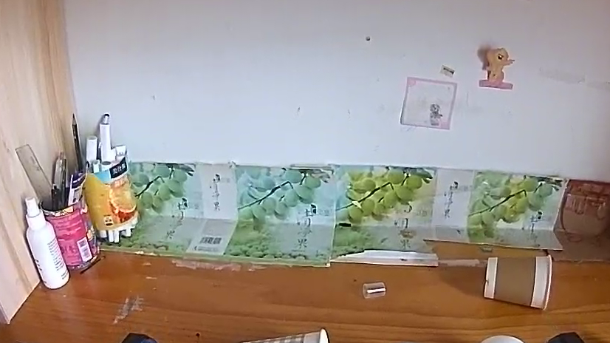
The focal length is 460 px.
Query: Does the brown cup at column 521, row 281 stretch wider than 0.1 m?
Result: No.
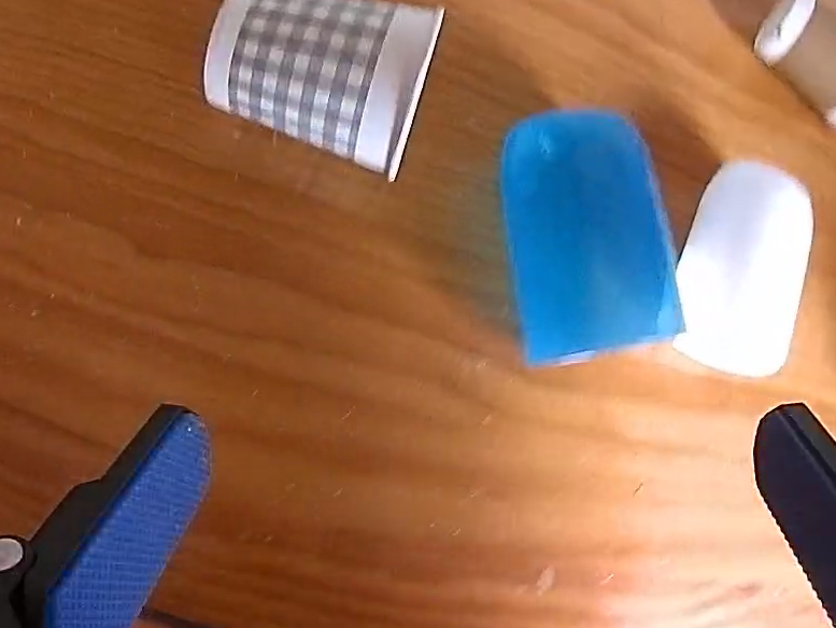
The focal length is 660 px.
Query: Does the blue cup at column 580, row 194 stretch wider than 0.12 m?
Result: No.
